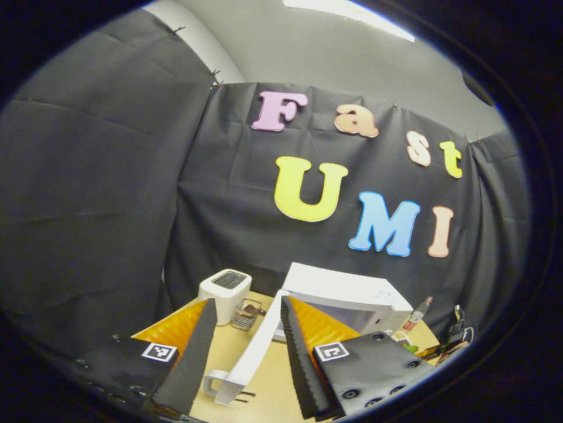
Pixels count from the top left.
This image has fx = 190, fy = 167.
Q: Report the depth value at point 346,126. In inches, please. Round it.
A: Approx. 34 in.
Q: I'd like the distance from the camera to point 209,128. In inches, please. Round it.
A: Approx. 35 in.
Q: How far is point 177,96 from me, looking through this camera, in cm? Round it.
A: Approx. 68 cm.
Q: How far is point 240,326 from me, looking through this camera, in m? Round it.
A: Approx. 0.54 m.
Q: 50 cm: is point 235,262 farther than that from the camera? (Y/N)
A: Y.
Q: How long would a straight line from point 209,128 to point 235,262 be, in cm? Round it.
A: Approx. 83 cm.
